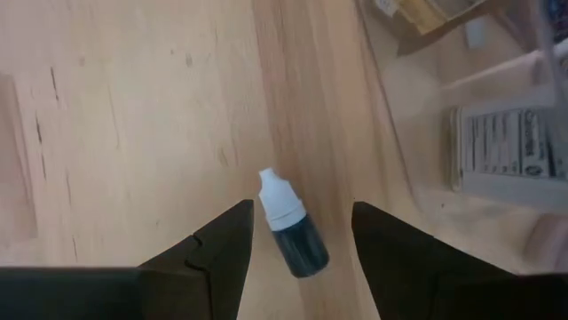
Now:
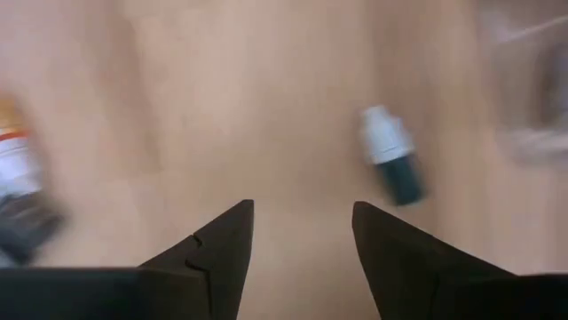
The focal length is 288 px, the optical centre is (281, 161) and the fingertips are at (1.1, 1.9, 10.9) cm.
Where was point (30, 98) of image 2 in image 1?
out of view
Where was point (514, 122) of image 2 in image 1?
[423, 182]
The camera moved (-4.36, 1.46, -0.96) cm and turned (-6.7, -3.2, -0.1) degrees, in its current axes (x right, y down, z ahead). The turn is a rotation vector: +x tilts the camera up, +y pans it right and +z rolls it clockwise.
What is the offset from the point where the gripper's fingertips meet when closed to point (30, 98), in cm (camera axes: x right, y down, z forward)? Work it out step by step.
Match in image 1: out of view, so can't triangulate
Depth ≈ 14.0 cm
Right of the camera = (x - centre x) * depth / focal length = (30 - 281) * 14.0 / 288 = -12.2 cm
Down from the camera = (y - centre y) * depth / focal length = (98 - 161) * 14.0 / 288 = -3.1 cm
Offset = (right, down, depth) - fingertips = (-12.2, -3.1, 14.0) - (1.1, 1.9, 10.9) = (-13.3, -5.0, 3.1) cm
Between the fingers? no
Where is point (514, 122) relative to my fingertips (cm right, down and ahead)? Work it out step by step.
Match in image 1: (423, 182)
Lens distortion: small
With the camera's turn undone = (423, 182) rotated by (6.7, 3.2, 0.1) degrees = (443, 149)
Disparity in x = 443 - 514 = -71 px
Pixels from centre = 443 - 281 = 162 px
Depth = (focal length * move right - pixels from centre * move ahead) / disparity = (288 * (-4.36) - 162 * (-0.96)) / (-71) = (-1255.68 - (-155.52)) / (-71) = -1100.16 / (-71) = 15.5 cm
Right of the camera ≈ 12.7 cm
Down from the camera ≈ -2.2 cm
Offset = (right, down, depth) - fingertips = (12.7, -2.2, 15.5) - (1.1, 1.9, 10.9) = (11.6, -4.1, 4.6) cm
Between the fingers? no
